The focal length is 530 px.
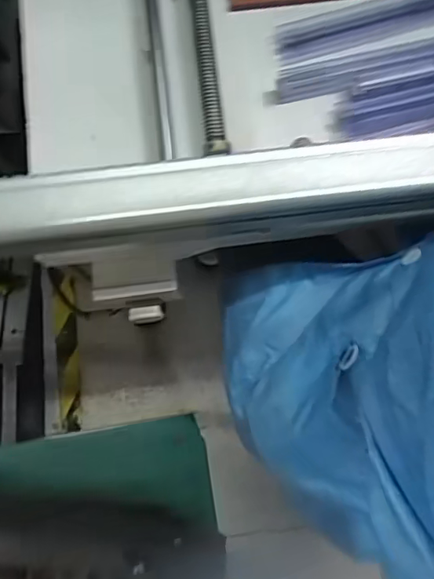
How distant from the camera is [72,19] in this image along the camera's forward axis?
1.886 ft

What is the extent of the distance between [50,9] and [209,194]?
329mm

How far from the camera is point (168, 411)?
108.9 centimetres

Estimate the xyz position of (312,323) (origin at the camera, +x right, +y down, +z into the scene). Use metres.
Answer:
(0.097, 0.034, 0.536)

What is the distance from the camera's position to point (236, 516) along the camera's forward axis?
105.8 cm

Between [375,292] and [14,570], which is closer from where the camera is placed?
[14,570]

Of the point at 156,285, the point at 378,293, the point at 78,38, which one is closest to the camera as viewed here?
the point at 378,293

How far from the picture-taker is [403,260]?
1.608 ft

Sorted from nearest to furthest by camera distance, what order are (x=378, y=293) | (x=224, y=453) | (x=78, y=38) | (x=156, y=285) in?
1. (x=378, y=293)
2. (x=156, y=285)
3. (x=78, y=38)
4. (x=224, y=453)

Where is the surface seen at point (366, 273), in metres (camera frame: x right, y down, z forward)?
(0.148, -0.016, 0.517)

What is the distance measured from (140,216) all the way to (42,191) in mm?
75

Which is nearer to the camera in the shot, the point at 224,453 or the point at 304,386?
the point at 304,386

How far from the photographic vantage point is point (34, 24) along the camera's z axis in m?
0.552

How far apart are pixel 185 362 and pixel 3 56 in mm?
715

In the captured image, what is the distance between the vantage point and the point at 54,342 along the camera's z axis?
109.4 cm

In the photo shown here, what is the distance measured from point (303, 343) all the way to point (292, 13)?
1.130ft

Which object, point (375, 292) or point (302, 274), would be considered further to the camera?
point (302, 274)

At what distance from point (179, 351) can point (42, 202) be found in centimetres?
71.2

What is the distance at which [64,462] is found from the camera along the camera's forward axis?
0.495 meters

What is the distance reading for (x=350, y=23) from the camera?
1.743 feet

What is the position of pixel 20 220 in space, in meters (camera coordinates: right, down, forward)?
(-0.146, -0.052, 0.391)

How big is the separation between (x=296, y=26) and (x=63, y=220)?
0.327m

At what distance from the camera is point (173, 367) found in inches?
42.58
